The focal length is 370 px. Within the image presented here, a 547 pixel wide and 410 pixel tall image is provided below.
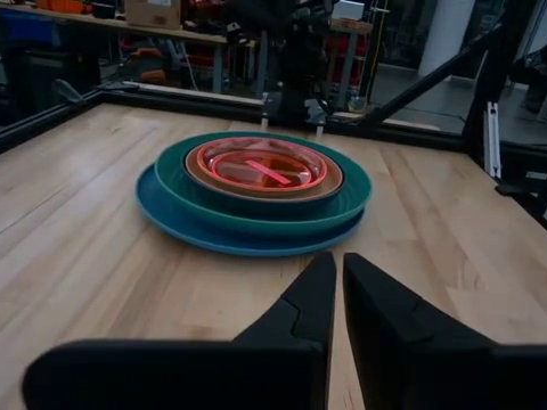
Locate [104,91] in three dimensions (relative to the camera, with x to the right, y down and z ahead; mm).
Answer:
(-330, -223, 758)

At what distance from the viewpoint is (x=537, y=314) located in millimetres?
329

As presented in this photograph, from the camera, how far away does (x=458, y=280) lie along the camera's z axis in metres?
0.36

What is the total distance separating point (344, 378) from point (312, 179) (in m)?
0.24

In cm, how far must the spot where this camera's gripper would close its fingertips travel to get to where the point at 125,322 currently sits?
22.8

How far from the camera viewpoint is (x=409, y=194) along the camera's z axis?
543 millimetres

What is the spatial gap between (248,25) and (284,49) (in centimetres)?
14.6

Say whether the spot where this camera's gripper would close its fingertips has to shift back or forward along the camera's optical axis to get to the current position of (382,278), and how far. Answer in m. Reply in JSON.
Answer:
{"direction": "back", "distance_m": 0.025}

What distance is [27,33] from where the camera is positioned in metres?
3.14

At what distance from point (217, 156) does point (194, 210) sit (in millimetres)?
132

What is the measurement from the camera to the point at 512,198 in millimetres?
576

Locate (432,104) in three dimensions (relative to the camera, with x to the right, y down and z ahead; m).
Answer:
(1.777, -1.128, 3.969)

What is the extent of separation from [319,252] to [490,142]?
519 mm

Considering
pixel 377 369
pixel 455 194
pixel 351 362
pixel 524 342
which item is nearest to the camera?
pixel 377 369

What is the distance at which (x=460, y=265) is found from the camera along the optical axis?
0.39 metres

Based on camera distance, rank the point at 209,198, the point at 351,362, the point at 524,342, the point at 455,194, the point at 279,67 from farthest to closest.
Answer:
the point at 279,67
the point at 455,194
the point at 209,198
the point at 524,342
the point at 351,362

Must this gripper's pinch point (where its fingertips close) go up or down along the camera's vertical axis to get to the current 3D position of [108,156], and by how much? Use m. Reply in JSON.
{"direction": "up", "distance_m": 0.088}

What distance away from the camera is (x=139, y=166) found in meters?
0.52

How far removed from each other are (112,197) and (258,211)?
183 mm

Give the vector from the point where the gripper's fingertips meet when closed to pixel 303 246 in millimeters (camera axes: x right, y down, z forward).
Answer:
(9, 20, 247)

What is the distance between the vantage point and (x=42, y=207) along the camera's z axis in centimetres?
40.8

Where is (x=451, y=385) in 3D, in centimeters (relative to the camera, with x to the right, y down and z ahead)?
(2.2, 2.2, 4.3)

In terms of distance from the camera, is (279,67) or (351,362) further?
(279,67)

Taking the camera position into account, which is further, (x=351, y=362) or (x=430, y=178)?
(x=430, y=178)

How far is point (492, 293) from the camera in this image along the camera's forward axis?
0.35 metres

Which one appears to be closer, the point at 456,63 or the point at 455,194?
the point at 455,194

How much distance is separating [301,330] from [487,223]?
51.4 cm
